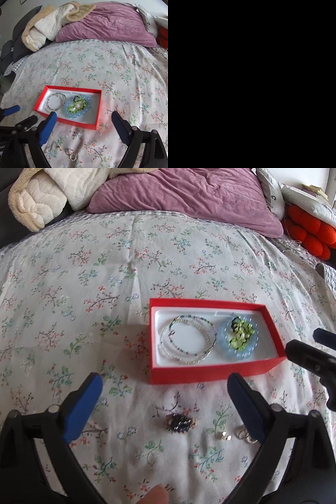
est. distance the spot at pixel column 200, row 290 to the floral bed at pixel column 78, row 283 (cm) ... 22.5
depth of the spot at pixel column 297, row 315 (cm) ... 29.0
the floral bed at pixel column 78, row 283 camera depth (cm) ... 25.7
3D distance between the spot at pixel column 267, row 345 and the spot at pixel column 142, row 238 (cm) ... 32.3
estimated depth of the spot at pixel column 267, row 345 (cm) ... 19.9
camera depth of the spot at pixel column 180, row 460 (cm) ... 14.8
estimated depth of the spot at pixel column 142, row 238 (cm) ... 31.1
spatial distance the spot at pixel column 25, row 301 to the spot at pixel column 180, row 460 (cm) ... 39.4
